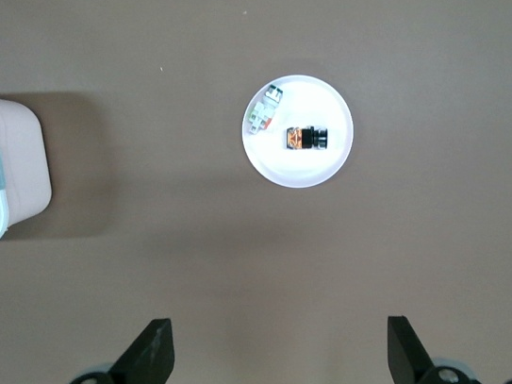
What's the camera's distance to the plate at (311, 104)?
0.61 m
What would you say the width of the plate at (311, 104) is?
0.18 m
